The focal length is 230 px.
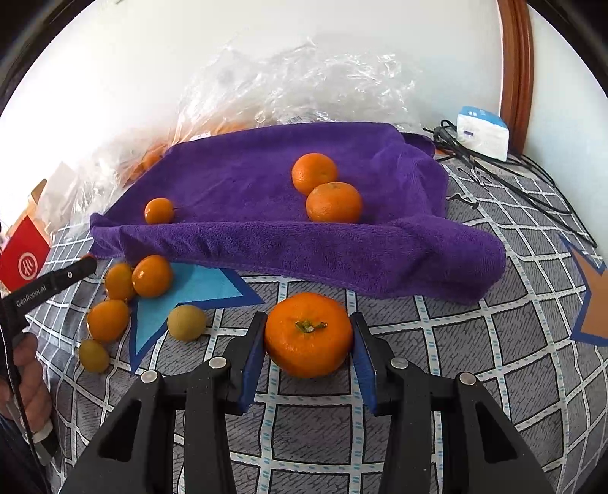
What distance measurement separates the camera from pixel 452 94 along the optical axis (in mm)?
319

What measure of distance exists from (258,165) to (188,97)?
256mm

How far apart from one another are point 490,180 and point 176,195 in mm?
393

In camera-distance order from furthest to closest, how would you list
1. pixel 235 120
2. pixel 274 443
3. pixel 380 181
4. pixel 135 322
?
1. pixel 235 120
2. pixel 380 181
3. pixel 135 322
4. pixel 274 443

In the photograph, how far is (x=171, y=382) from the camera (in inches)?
2.54

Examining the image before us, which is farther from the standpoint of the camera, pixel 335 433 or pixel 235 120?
pixel 235 120

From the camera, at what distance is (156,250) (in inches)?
6.65

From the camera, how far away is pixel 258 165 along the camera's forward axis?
267mm

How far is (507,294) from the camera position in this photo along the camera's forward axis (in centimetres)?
11.3

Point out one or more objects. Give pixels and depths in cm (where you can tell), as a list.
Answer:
- large orange (309, 334): 9.2 cm
- red package (25, 253)
- towel (266, 213): 19.9 cm
- white-blue box (483, 131): 23.9 cm

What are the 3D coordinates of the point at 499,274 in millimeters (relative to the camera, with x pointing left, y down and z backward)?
(-105, 8, -97)

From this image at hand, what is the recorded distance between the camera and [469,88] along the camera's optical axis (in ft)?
0.98

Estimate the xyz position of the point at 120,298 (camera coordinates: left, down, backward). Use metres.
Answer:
(0.152, 0.032, -0.143)

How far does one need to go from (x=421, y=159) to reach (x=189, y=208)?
0.769 ft

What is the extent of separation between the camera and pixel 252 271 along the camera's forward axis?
6.36 inches

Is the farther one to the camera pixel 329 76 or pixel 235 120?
pixel 235 120

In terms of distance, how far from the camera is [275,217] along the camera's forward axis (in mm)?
193

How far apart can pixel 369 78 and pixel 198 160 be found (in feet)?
0.95
